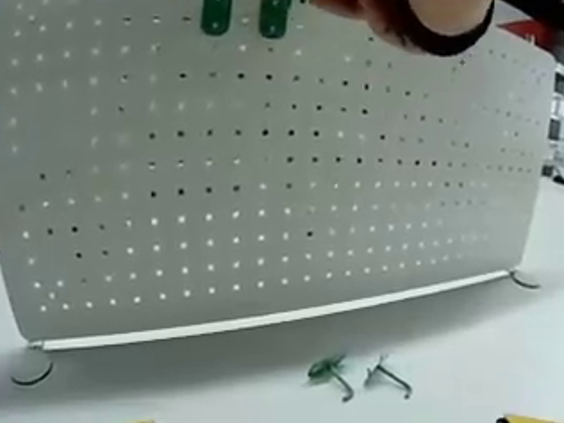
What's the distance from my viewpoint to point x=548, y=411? roughly 25.0 centimetres
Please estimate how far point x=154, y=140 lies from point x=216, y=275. roughly 14.6 centimetres
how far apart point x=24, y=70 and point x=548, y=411 roughly 56.5 centimetres
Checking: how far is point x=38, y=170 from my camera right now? roughly 28.6 centimetres
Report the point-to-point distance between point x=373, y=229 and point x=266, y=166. roughly 14.7 centimetres
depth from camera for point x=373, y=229 roughly 41.9 centimetres
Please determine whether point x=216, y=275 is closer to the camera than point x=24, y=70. no
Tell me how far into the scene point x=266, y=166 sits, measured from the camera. roughly 35.7 centimetres
